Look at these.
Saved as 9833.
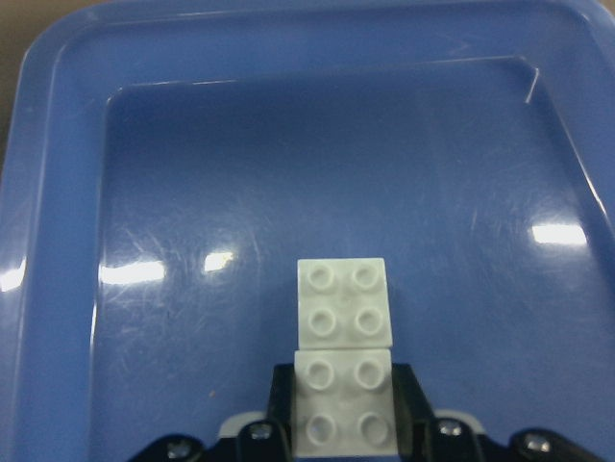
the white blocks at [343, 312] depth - 6.0 in
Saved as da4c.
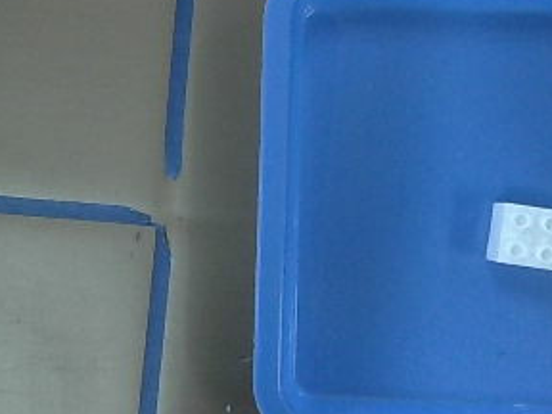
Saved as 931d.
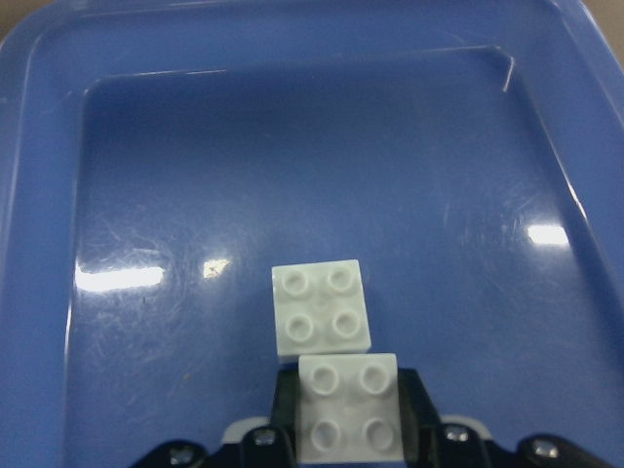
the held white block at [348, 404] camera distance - 5.5 in
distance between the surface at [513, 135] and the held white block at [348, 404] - 6.0 in
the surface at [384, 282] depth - 7.2 in
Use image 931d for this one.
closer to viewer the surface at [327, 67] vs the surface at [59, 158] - the surface at [59, 158]
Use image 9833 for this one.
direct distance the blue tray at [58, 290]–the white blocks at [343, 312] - 4.0 in
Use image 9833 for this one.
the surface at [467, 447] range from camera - 4.1 in
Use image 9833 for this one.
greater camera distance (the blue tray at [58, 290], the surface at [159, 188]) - the surface at [159, 188]
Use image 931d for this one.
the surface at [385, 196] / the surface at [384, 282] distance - 1.6 in
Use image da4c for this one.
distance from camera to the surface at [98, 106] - 19.4 in
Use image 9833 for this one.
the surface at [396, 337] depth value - 6.8 in
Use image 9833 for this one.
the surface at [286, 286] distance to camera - 7.0 in
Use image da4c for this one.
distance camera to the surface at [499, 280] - 20.3 in
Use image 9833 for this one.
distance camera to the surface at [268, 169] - 7.9 in
